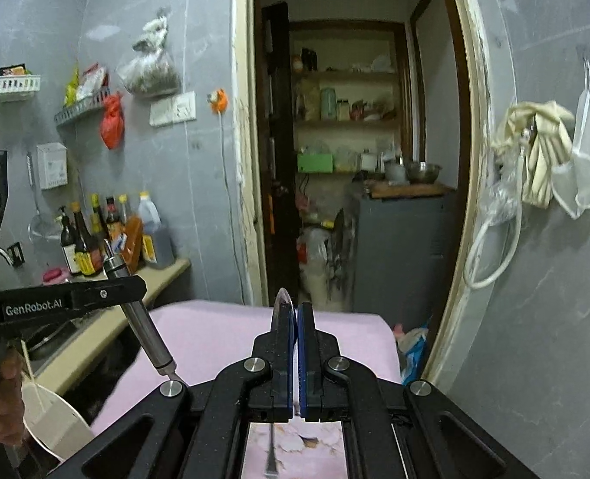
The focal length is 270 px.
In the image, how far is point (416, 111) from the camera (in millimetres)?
1585

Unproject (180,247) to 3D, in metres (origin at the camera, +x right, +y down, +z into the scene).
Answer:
(-0.396, 0.029, 0.866)

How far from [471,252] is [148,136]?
1029mm

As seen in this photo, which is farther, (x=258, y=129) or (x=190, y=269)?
(x=190, y=269)

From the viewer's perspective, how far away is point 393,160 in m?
1.345

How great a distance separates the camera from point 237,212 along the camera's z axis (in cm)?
79.8

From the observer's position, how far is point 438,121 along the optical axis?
1.273 metres

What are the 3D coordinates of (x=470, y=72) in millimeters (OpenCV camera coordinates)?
(539, -513, 561)

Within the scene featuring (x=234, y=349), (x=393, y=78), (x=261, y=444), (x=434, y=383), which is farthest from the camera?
(x=393, y=78)

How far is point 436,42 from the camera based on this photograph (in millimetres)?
1032

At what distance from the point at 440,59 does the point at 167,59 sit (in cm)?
133.8

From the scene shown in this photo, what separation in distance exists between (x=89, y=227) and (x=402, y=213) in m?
1.262

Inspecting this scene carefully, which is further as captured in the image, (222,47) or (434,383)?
(434,383)

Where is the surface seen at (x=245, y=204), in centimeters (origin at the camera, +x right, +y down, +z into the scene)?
(-14.9, -10.6, 79.1)

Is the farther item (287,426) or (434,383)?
(434,383)

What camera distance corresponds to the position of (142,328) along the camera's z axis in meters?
0.165

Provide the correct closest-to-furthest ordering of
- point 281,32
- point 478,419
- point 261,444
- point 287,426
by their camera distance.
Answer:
point 261,444
point 287,426
point 478,419
point 281,32

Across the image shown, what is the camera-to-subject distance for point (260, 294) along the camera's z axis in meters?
0.903

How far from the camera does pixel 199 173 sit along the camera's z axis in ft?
2.510

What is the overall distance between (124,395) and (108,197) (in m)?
0.725

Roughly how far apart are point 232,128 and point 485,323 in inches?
41.89

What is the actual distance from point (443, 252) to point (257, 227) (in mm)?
886

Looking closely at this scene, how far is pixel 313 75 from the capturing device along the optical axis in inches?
67.66
